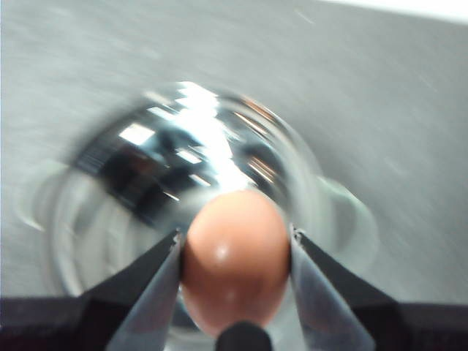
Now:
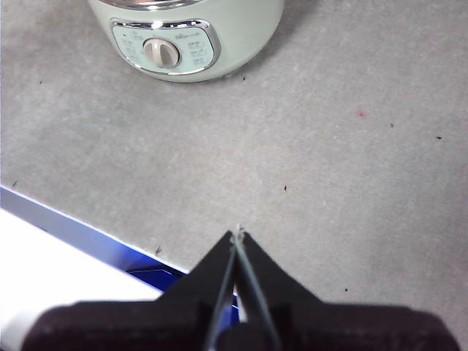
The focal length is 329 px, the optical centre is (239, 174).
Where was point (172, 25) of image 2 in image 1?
out of view
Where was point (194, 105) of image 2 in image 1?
out of view
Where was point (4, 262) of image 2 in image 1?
out of view
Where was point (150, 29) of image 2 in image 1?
out of view
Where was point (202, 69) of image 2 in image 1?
out of view
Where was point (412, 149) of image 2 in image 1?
out of view
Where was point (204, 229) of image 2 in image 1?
out of view
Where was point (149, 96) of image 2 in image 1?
out of view
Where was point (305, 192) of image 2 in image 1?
out of view
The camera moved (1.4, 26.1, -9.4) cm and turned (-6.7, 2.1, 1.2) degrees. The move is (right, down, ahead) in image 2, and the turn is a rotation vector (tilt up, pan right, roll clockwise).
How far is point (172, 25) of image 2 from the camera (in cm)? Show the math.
Match in image 1: out of view, so can't triangulate
Depth ≈ 33.7 cm
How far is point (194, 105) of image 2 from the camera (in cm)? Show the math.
Match in image 1: out of view, so can't triangulate
Depth ≈ 43.7 cm
